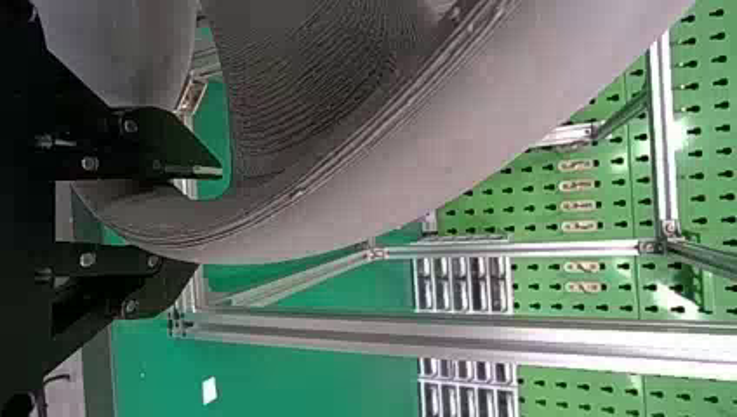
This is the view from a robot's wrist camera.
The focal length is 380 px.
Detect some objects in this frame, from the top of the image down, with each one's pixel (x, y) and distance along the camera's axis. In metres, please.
green perforated metal pegboard: [704, 42]; 0.778 m
green perforated metal pegboard: [638, 198]; 0.838 m
green perforated metal pegboard: [524, 200]; 0.931 m
green perforated metal pegboard: [605, 287]; 0.879 m
green perforated metal pegboard: [668, 289]; 0.831 m
green perforated metal pegboard: [543, 391]; 0.947 m

